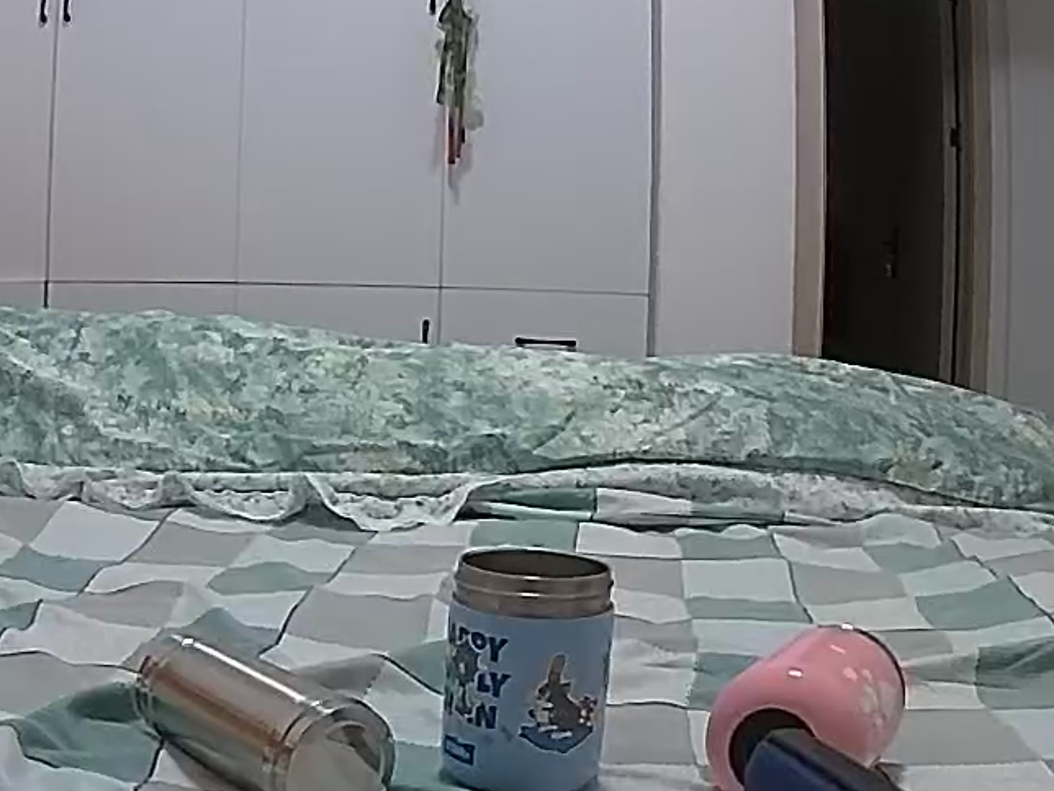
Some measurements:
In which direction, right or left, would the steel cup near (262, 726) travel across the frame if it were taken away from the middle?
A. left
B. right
A. left
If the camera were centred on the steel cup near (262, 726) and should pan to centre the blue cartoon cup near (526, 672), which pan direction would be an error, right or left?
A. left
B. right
A. left
